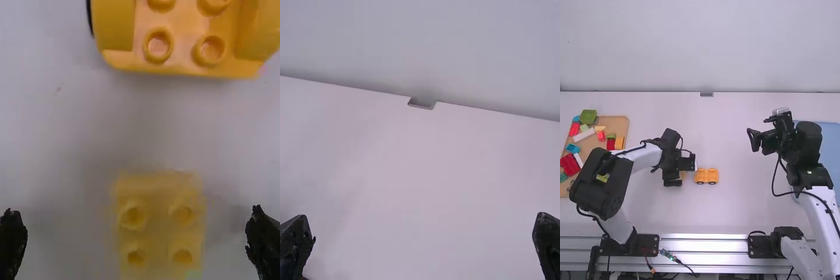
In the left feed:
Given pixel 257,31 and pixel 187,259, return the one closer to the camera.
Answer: Pixel 257,31
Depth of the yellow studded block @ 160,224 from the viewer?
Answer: Roughly 3.3 inches
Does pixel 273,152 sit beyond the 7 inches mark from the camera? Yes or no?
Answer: No
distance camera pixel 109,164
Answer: Roughly 3.9 inches
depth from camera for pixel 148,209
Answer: Roughly 3.3 inches
